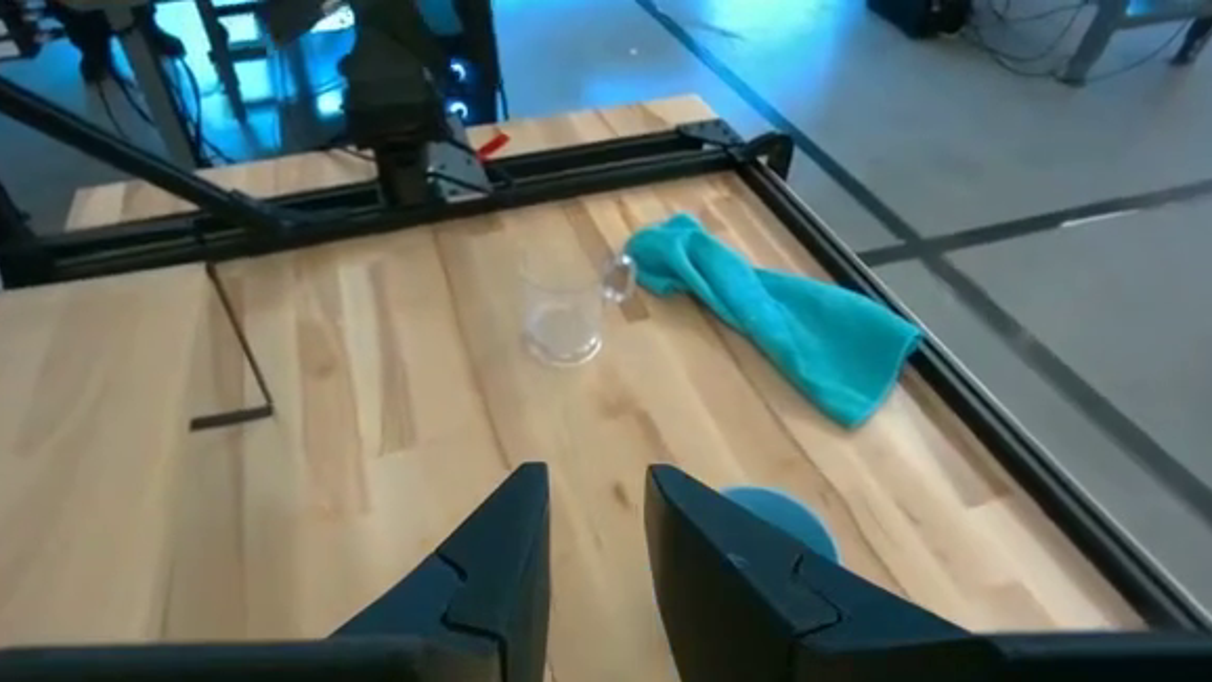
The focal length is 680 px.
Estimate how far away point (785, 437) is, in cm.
52.0
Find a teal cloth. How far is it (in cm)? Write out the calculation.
Pixel: (833, 338)
Edges: (635, 233), (894, 384)
Apparent size = √((894 - 635)² + (384 - 233)²) = 300 px
True size ≈ 26.7 cm
Depth = focal length × true size / apparent size = 680 × 26.7 / 300 = 60.5 cm
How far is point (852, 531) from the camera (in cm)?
46.6
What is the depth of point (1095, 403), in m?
1.61
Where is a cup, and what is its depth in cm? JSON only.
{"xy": [567, 343], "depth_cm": 57.6}
